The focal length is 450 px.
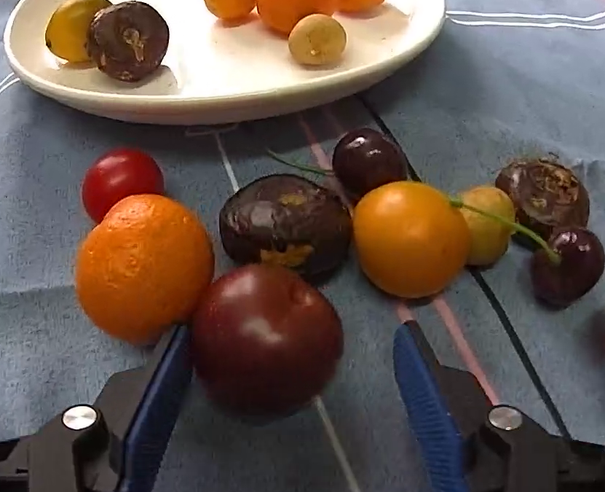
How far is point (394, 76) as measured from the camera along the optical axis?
21.7cm

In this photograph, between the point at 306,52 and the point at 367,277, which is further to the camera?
the point at 306,52

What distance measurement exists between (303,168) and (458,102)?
3.62 inches

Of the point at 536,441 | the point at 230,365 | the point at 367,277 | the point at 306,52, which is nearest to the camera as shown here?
the point at 536,441

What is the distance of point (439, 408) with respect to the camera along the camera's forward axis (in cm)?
8.4

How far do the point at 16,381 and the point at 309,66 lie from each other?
188mm

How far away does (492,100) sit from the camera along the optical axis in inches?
8.36

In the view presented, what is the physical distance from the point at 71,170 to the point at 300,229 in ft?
0.358

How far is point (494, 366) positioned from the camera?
0.451ft

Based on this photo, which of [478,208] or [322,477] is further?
[478,208]

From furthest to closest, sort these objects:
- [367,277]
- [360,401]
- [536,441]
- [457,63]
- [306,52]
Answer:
[457,63]
[306,52]
[367,277]
[360,401]
[536,441]

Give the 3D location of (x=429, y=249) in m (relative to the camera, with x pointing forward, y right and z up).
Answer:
(0.130, 0.038, -0.001)

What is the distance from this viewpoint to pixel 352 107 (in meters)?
0.202

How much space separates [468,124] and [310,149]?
78 mm

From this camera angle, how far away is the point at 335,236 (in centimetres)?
13.8

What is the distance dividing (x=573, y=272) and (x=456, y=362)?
0.052m

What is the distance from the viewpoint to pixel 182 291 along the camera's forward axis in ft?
0.376

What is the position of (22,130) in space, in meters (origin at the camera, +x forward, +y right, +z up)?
(0.181, -0.136, 0.055)

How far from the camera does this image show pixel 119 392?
85mm

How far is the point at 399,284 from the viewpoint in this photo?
0.135 metres

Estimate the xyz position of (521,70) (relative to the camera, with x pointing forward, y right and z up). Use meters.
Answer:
(0.234, 0.134, 0.105)

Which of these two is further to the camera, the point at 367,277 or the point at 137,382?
the point at 367,277

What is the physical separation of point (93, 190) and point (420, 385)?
0.405 feet
